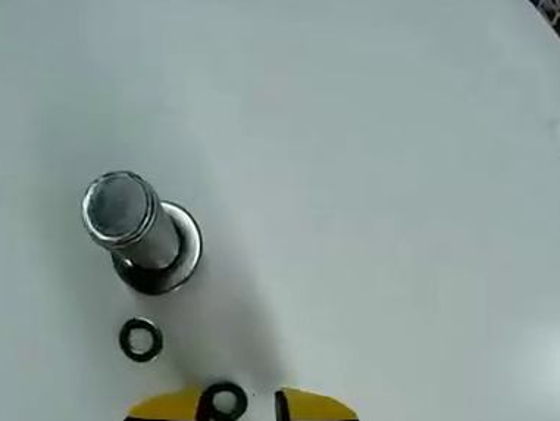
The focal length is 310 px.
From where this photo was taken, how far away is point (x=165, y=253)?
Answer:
9.5cm
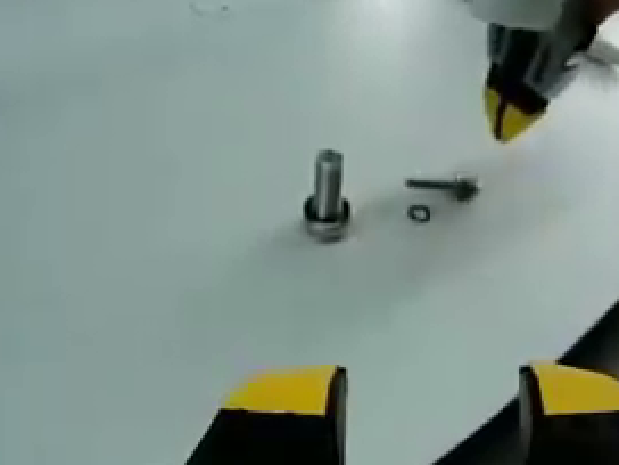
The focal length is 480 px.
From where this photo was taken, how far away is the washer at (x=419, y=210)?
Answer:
37.9cm
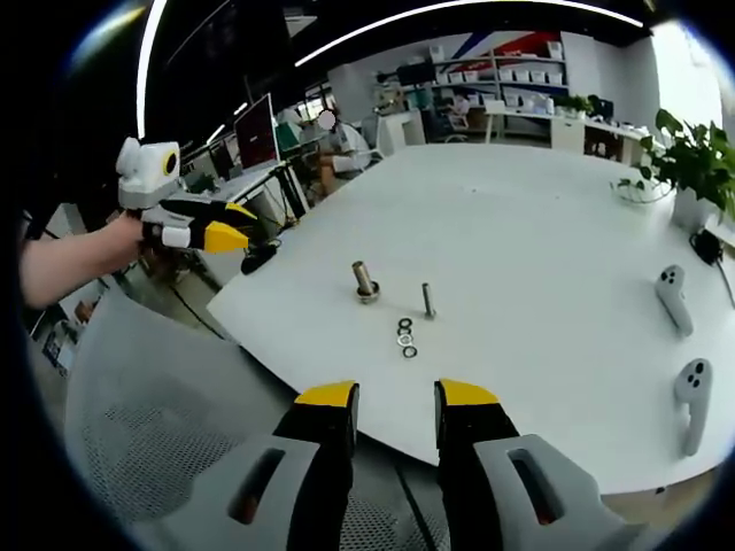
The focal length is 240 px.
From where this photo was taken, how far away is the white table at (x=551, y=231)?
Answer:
39.5cm
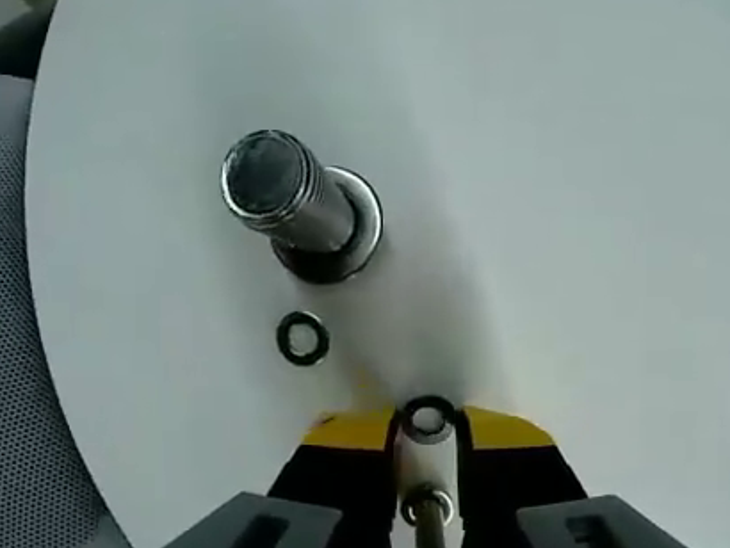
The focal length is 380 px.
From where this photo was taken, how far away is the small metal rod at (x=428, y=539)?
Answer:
9.4cm
